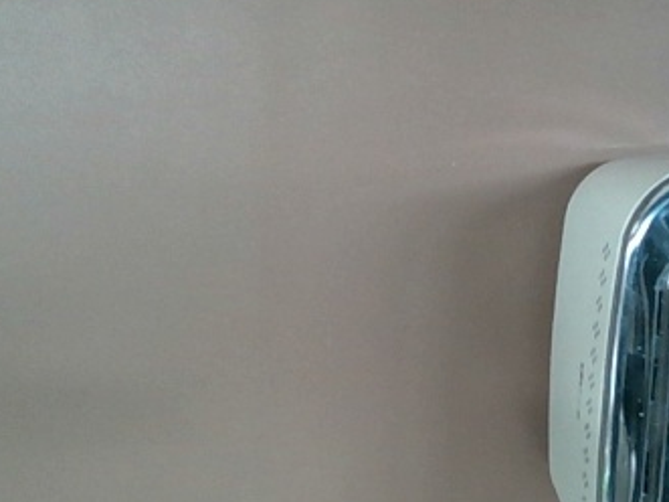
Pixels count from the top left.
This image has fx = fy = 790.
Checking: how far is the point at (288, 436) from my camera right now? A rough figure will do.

55 cm

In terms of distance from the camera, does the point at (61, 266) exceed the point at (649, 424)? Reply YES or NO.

YES

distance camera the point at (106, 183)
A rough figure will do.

54 cm

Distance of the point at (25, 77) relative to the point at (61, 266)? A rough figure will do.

12 cm

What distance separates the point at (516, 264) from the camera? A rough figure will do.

52 cm

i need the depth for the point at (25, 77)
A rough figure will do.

54 cm

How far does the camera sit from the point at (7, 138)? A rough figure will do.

54 cm

